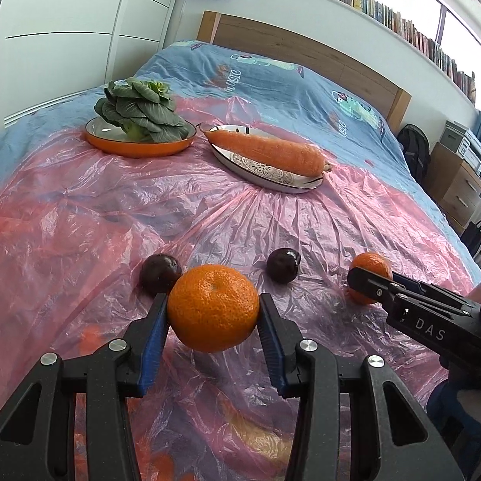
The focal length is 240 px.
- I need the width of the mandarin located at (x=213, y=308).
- 4.2 cm
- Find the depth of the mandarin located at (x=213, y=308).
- 9.7 cm
